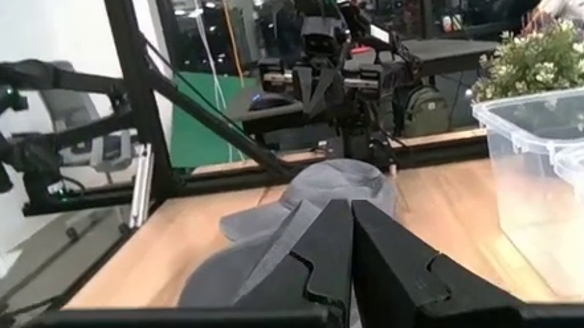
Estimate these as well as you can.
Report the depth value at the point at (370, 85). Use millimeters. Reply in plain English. The distance between the lens and the point at (370, 85) is 618 mm.
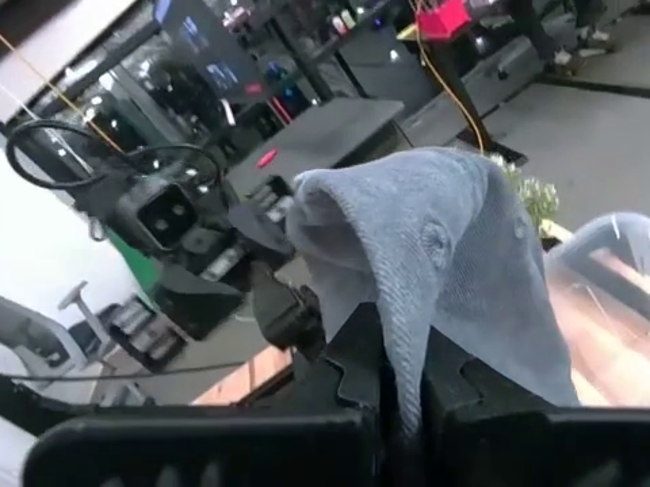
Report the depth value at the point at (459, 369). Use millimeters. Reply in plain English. The distance between the lens and the point at (459, 369) is 69 mm.
